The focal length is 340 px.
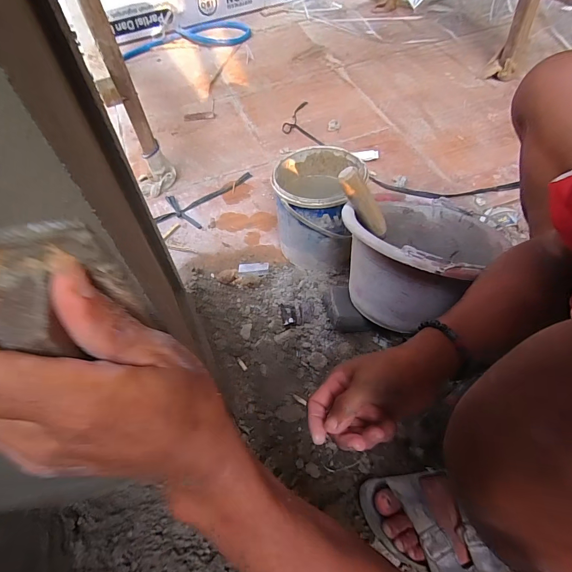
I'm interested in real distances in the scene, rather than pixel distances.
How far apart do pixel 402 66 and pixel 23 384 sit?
143.0 centimetres

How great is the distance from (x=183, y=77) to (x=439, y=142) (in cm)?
87.7

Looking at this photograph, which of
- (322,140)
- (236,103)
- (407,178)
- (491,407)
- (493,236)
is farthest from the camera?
(236,103)

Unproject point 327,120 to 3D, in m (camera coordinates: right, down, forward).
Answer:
(0.123, -0.497, 1.075)

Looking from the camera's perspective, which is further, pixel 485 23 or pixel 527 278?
pixel 485 23

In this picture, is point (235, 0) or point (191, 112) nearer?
point (191, 112)

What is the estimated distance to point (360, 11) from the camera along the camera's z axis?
4.596 ft

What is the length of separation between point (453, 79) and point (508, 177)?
1.576 ft

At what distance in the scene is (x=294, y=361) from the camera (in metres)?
0.595

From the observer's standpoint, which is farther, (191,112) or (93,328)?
(191,112)

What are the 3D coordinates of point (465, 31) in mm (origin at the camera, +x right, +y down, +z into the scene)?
(626, -890, 1295)

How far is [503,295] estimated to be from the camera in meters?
0.383

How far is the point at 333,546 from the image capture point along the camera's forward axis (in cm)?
19.4

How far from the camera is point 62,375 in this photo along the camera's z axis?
0.111 meters

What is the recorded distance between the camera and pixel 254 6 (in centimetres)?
140.3

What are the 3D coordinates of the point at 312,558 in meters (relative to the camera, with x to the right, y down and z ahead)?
(0.014, 0.148, 0.178)

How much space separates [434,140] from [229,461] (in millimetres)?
1071

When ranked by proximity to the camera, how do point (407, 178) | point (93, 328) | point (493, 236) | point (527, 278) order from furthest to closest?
point (407, 178) > point (493, 236) > point (527, 278) > point (93, 328)

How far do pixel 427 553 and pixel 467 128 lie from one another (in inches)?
41.19

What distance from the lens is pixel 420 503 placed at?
41.6cm

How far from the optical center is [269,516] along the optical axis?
171mm

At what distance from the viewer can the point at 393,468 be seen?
1.533ft

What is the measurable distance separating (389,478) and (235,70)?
4.310ft
